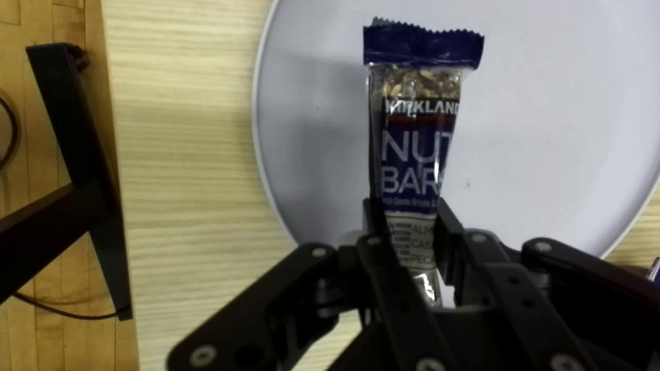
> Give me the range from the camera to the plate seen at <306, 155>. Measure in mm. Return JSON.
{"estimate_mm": 215}
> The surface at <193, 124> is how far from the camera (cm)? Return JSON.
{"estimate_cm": 20.4}
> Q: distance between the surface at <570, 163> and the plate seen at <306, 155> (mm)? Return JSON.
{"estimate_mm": 174}
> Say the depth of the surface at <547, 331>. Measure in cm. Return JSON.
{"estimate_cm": 7.8}
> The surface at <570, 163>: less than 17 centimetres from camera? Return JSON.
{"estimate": false}
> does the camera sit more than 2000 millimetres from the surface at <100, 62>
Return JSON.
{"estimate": false}
